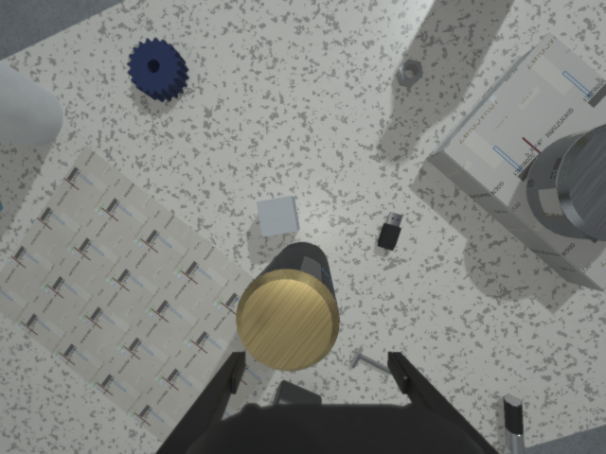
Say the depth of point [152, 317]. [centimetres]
26.9 cm
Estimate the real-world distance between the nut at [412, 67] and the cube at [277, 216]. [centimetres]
18.8 cm
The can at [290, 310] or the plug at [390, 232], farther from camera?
The plug
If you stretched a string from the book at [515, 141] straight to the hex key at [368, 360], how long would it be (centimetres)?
23.8 cm
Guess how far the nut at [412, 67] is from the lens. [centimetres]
23.5 cm
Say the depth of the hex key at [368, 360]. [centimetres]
25.3 cm
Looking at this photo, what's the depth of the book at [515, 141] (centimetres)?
20.9 cm
